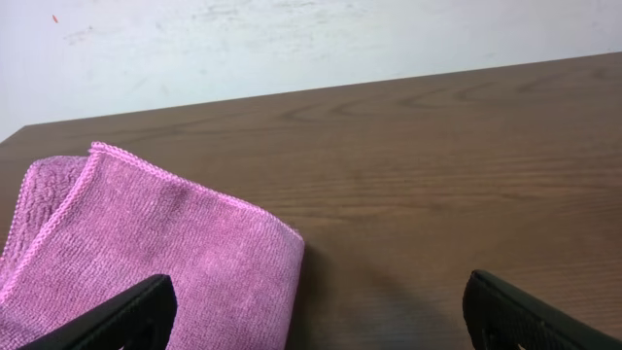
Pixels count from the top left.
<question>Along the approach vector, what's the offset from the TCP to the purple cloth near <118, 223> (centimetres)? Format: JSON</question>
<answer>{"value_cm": 7.0}</answer>
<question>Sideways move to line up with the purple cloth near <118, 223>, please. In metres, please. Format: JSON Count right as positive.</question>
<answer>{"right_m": -0.106}</answer>
